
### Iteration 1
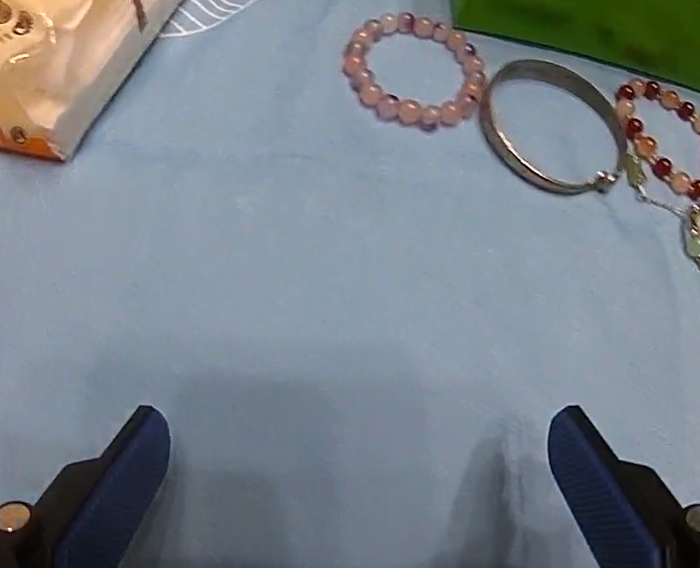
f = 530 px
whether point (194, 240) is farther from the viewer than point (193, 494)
Yep.


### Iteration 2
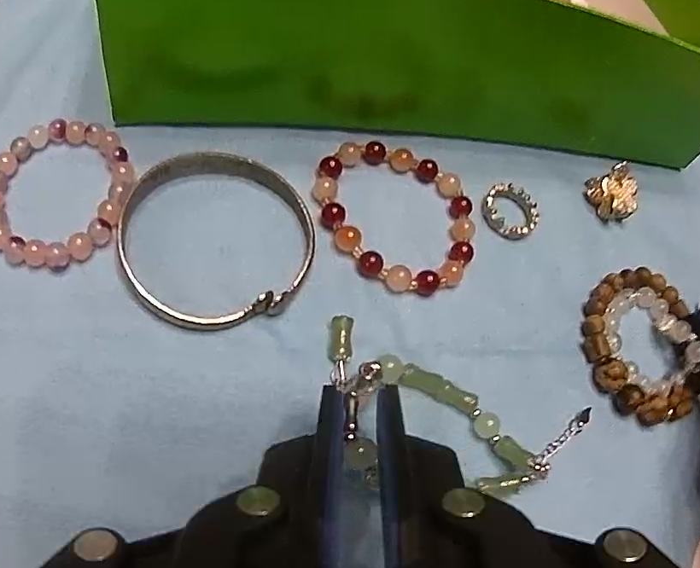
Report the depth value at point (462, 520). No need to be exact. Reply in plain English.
From the viewpoint of this photo, point (462, 520) is 7 centimetres away.

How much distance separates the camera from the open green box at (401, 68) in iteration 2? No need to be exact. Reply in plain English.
The camera's distance to the open green box at (401, 68) in iteration 2 comes out to 16 centimetres.


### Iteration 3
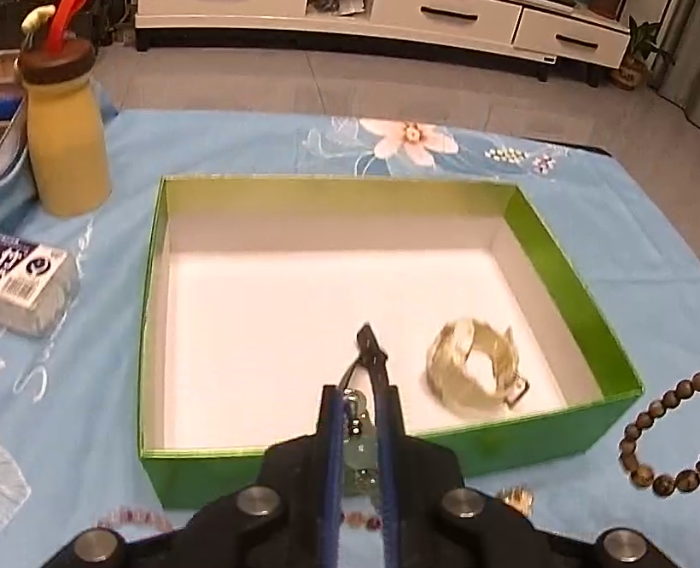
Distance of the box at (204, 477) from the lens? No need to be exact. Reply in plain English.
The depth of the box at (204, 477) is 23 centimetres.

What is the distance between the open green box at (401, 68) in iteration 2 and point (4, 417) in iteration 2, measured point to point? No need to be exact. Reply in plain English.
Straight-line distance, the open green box at (401, 68) in iteration 2 to point (4, 417) in iteration 2: 16 centimetres.

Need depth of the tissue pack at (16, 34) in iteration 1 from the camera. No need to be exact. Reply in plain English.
By my estimate, the tissue pack at (16, 34) in iteration 1 is 12 centimetres from the camera.

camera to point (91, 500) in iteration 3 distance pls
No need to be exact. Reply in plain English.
The camera is separated from point (91, 500) in iteration 3 by 25 centimetres.

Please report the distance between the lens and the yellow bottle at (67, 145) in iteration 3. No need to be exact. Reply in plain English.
In camera coordinates, the yellow bottle at (67, 145) in iteration 3 has a depth of 36 centimetres.

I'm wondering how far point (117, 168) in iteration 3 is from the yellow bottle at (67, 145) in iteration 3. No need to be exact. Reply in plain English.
Measured point to point, the yellow bottle at (67, 145) in iteration 3 and point (117, 168) in iteration 3 are 9 centimetres apart.

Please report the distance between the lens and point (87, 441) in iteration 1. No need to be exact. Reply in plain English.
Point (87, 441) in iteration 1 lies at roughly 13 centimetres from the camera.

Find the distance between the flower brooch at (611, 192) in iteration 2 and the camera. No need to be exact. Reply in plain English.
The range from the camera to the flower brooch at (611, 192) in iteration 2 is 19 centimetres.

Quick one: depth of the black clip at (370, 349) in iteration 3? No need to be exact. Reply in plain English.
Along the camera's viewing axis, the black clip at (370, 349) in iteration 3 is 34 centimetres out.

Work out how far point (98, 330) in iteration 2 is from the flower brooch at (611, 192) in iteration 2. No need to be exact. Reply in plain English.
The Euclidean distance from point (98, 330) in iteration 2 to the flower brooch at (611, 192) in iteration 2 measures 19 centimetres.

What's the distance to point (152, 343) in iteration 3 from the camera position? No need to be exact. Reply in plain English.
Point (152, 343) in iteration 3 has a depth from the camera of 27 centimetres.

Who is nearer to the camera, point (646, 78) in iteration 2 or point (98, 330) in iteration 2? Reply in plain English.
Of point (646, 78) in iteration 2 and point (98, 330) in iteration 2, the lower depth value goes to point (98, 330) in iteration 2.

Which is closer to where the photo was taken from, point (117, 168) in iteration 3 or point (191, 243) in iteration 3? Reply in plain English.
Between point (117, 168) in iteration 3 and point (191, 243) in iteration 3, the one that comes first in depth is point (191, 243) in iteration 3.

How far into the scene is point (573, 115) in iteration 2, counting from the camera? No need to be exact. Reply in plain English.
The camera sees point (573, 115) in iteration 2 at a depth of 19 centimetres.

